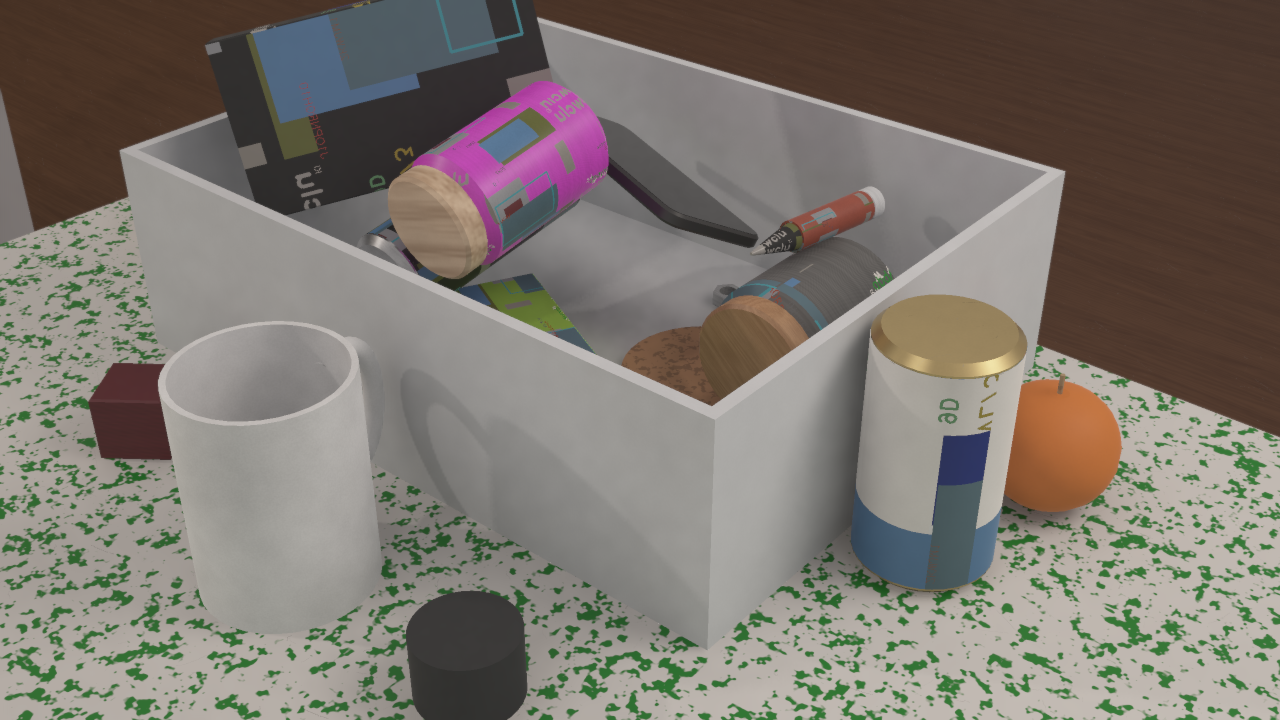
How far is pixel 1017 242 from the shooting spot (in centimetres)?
75.8

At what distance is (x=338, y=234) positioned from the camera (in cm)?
93.2

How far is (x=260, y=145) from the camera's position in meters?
0.791

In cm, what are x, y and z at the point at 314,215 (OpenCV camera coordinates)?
(-19.9, -8.8, 91.1)

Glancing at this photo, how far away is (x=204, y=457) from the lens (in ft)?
1.987

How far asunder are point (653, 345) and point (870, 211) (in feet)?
0.467

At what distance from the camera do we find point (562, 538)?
0.679 m

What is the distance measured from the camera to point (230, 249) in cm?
76.4

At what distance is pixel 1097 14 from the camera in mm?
3213

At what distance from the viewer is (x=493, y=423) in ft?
2.220

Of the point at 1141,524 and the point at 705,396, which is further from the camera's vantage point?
the point at 705,396

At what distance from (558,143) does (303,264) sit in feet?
0.459

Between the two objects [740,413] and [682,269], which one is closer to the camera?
[740,413]

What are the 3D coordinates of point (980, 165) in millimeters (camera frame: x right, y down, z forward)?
(183, -104, 799)

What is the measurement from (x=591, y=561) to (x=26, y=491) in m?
0.291

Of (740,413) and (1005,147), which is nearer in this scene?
(740,413)

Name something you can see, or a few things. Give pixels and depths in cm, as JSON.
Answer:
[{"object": "can", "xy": [935, 440], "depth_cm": 62.7}, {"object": "phone", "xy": [669, 189], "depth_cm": 81.5}]

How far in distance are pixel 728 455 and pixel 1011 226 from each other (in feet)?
0.770
